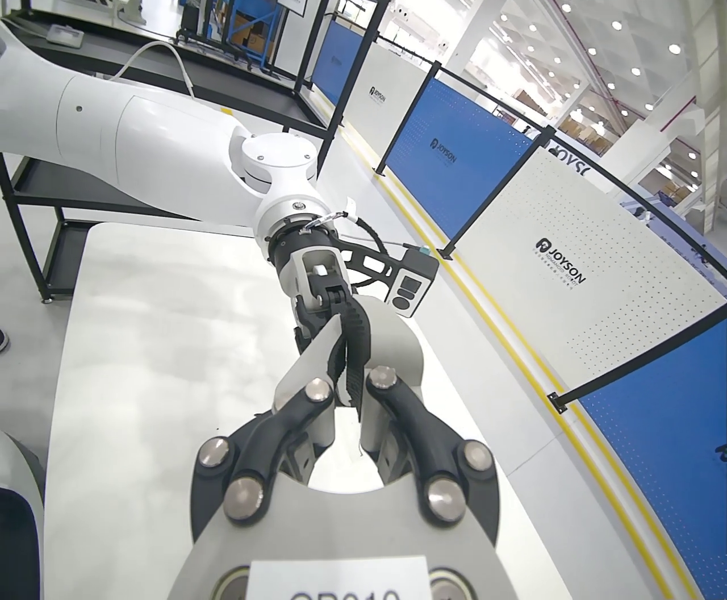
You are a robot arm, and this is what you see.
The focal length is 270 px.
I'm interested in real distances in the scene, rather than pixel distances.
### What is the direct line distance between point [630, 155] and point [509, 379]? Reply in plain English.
My estimate is 5.46 meters.

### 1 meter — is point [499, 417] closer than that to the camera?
Nope.

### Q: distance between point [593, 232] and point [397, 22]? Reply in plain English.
I get 5.24 meters.

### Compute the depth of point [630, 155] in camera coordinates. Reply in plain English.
Somewhere near 4.28 meters.

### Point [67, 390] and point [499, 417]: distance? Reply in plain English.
approx 1.69 meters

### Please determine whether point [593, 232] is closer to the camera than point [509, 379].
Yep.

